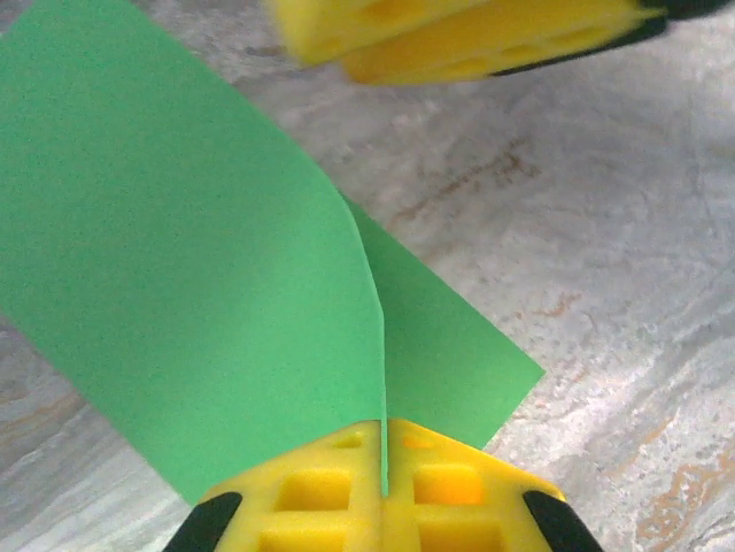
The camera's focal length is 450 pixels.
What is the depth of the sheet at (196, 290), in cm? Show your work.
Actual size: about 9.9 cm
Endpoints: (93, 403), (313, 163)
Size in pixels = sqrt((313 - 93)^2 + (403 - 163)^2) = 326 px
Distance from the camera = focal length * actual size / size in pixels = 450 * 9.9 / 326 = 13.7 cm
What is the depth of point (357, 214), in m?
0.145
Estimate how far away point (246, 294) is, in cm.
13.6
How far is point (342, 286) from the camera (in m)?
0.138
